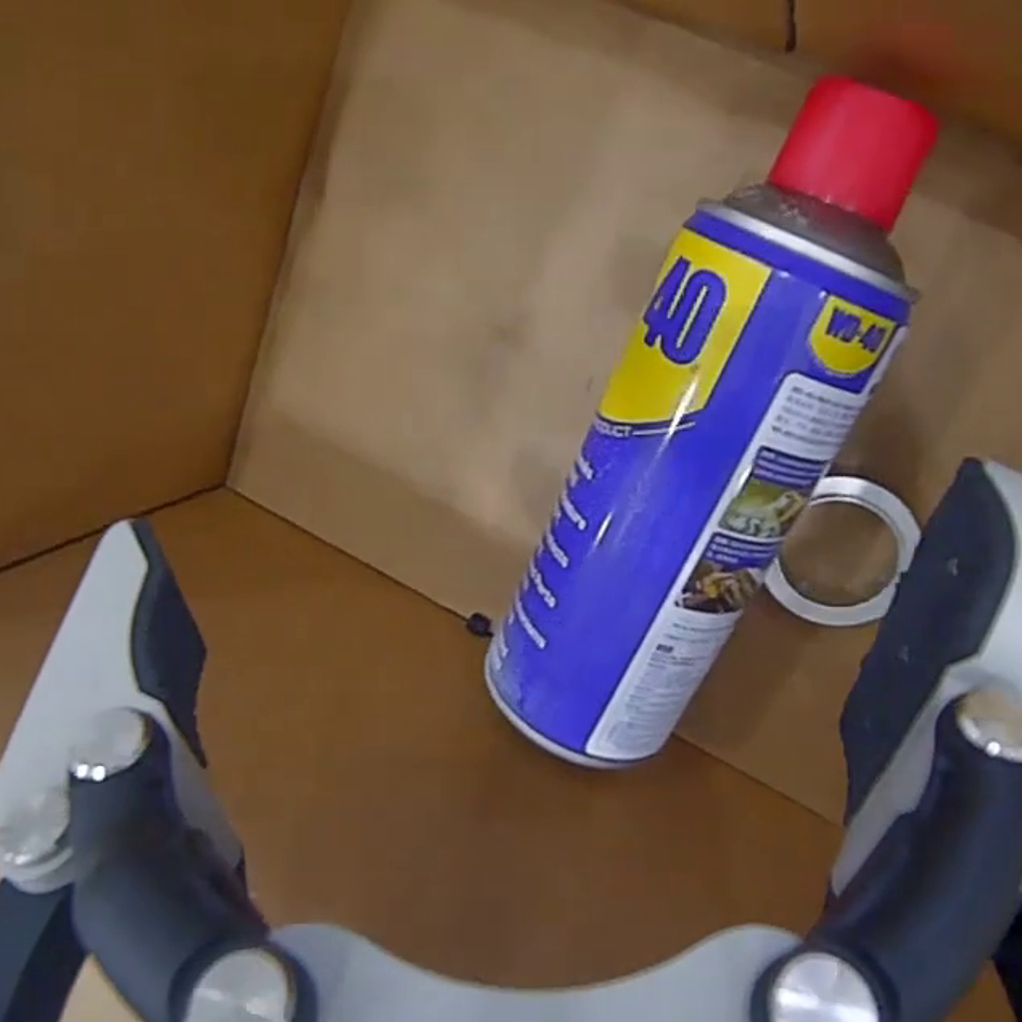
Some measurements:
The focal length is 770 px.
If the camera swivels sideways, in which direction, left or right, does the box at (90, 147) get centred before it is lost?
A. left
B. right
A. left
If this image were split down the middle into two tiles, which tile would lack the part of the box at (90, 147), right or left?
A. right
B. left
A. right
